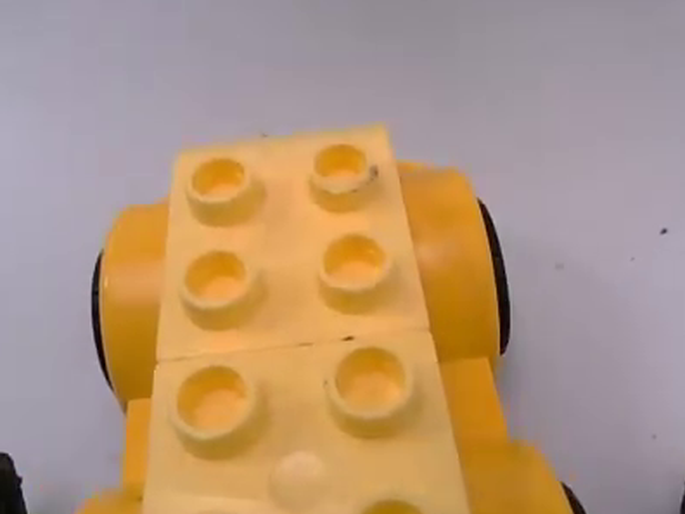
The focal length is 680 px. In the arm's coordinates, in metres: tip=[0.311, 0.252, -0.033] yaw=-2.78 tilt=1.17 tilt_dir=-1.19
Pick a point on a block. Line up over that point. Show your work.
Block: at (288, 231)
Going straight down, the gripper lands at: (354, 488)
Gap right in the image ≈ -0.006 m
Gap up in the image ≈ 0.023 m
Image right, in the arm's axes = (cos(yaw), sin(yaw)) = (cos(-2.78), sin(-2.78)) = (-0.935, -0.354)
Image up, in the arm's axes = (-sin(yaw), cos(yaw)) = (0.354, -0.935)
Move = gap right * image right + gap up * image up = -0.006 * (-0.935, -0.354) + 0.023 * (0.354, -0.935) = (0.014, -0.019) m
New position = tip + move = (0.311, 0.252) + (0.014, -0.019) = (0.325, 0.233) m
Distance to move = sqrt(0.014^2 + (-0.019)^2) = 0.024 m
Lined up to begin with (within 0.02 m)? 0.024 >= 0.02, so no
